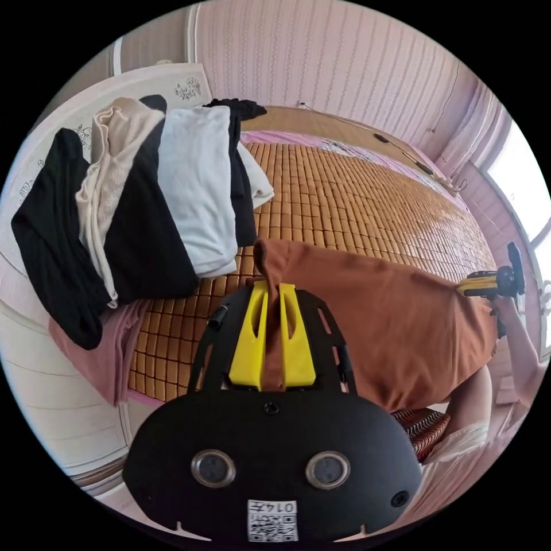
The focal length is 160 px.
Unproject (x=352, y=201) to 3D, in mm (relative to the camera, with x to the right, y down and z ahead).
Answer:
(212, -221, 390)

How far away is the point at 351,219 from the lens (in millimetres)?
357

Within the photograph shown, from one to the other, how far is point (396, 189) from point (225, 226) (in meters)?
0.668

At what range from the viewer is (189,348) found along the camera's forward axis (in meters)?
0.226

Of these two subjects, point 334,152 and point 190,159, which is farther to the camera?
point 334,152

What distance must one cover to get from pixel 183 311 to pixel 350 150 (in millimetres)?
901

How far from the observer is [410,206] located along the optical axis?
43.3 centimetres

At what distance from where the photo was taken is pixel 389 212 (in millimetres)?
396

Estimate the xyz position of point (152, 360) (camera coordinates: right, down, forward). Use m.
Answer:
(-0.216, 0.138, 0.209)

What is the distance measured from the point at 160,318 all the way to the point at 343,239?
15.72 inches

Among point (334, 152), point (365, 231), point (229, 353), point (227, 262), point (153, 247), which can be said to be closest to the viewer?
point (229, 353)

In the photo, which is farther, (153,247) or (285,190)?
(285,190)

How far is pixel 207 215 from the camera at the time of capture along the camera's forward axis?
0.562ft

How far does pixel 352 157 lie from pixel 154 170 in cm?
73.7

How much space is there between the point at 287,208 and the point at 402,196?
485mm

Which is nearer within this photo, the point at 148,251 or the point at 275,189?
the point at 148,251

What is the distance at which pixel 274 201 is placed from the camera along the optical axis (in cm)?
35.9

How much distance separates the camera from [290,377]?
2.41 inches

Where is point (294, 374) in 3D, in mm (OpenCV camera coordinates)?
(8, 40, 62)

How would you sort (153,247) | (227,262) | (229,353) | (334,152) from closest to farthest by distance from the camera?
(229,353) < (153,247) < (227,262) < (334,152)

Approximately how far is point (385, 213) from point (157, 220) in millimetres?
534

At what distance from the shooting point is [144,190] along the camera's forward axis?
0.389 ft

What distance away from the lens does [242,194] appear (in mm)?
231
